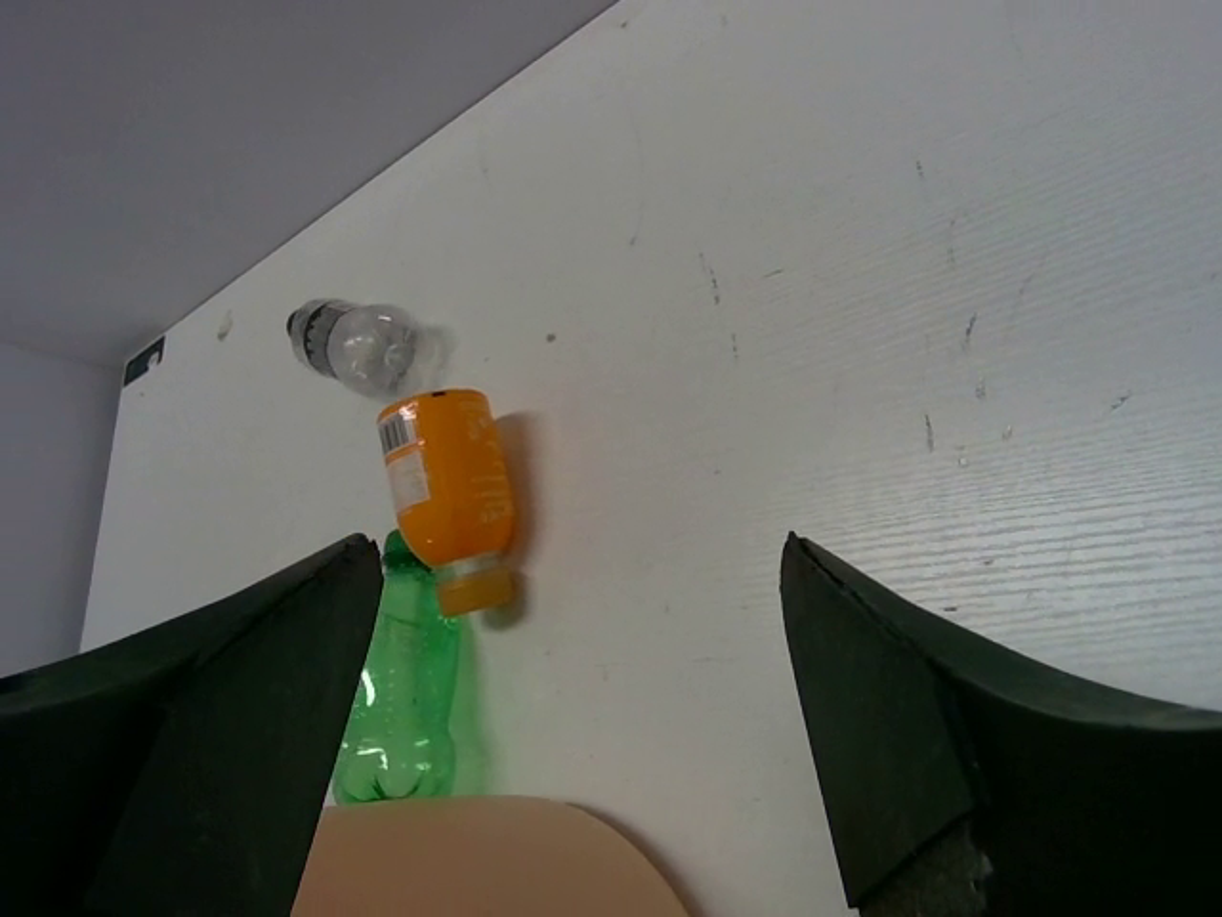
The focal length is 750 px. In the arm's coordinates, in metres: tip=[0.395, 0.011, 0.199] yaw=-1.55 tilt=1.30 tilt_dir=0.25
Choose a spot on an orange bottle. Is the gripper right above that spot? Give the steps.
Orange bottle: pixel (443, 457)
Spot straight below the gripper: (896, 636)
Error right in the image ~ -0.204 m
Error up in the image ~ 0.098 m
Image right, in the arm's axes = (cos(yaw), sin(yaw)) = (cos(-1.55), sin(-1.55)) = (0.021, -1.000)
Image up, in the arm's axes = (-sin(yaw), cos(yaw)) = (1.000, 0.021)
Move = error right * image right + error up * image up = -0.204 * (0.021, -1.000) + 0.098 * (1.000, 0.021) = (0.094, 0.206) m
Goal = tip + move = (0.395, 0.011) + (0.094, 0.206) = (0.489, 0.217) m
Length of the move = sqrt(0.094**2 + 0.206**2) = 0.226 m
Lined up (within 0.02 m)? 0.226 >= 0.02, so no
